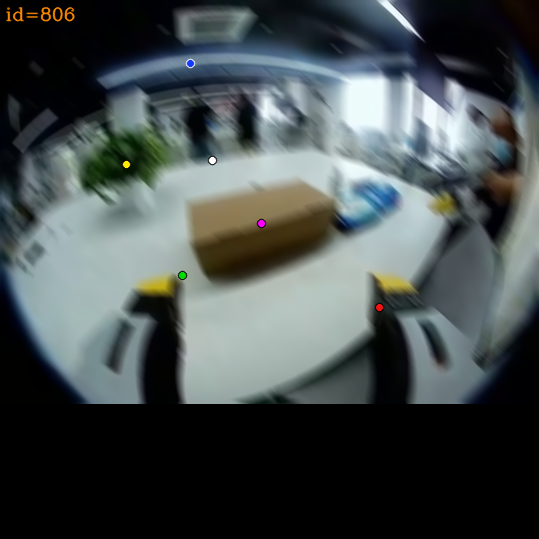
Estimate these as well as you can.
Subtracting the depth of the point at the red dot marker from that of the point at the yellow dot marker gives 0.321 meters.
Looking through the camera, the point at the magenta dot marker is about 0.301 meters away.
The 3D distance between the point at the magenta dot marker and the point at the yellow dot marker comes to 0.467 meters.
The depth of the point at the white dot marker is 1.093 meters.
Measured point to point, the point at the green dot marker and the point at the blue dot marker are 4.923 meters apart.
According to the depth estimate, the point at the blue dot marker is 3.061 meters from the camera.
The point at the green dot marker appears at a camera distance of 0.291 meters.
